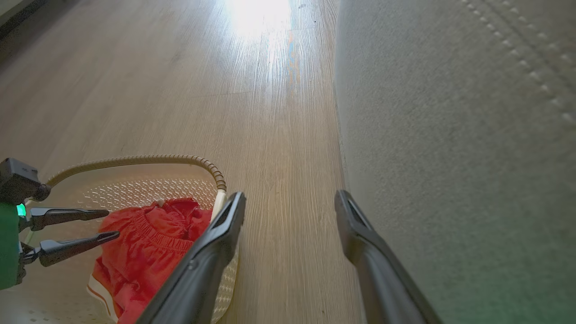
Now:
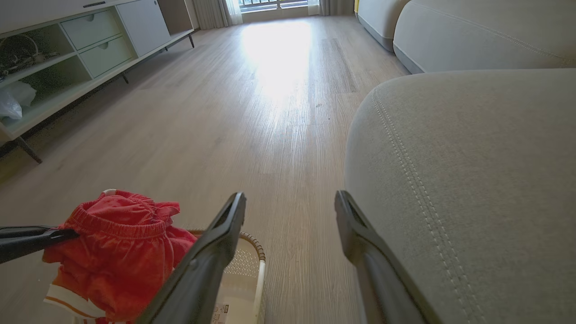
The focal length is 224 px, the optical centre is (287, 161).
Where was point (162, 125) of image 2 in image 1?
[107, 45]
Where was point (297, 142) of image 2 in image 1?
[274, 53]
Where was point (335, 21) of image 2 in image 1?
out of view
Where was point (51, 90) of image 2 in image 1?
out of view
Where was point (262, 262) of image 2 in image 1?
[221, 191]
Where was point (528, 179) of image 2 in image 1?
out of view
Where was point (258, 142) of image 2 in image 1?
[227, 55]
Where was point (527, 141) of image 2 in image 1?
out of view
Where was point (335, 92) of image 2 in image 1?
out of view
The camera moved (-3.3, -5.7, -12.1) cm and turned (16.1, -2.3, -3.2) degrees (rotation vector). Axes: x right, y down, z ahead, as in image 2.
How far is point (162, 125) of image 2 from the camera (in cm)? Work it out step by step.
Same point in image 1: (107, 45)
Lens distortion: too large to triangulate
Estimated depth: about 107.3 cm
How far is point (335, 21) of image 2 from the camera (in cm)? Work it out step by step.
Same point in image 1: out of view, so can't triangulate
Estimated depth: about 238.9 cm
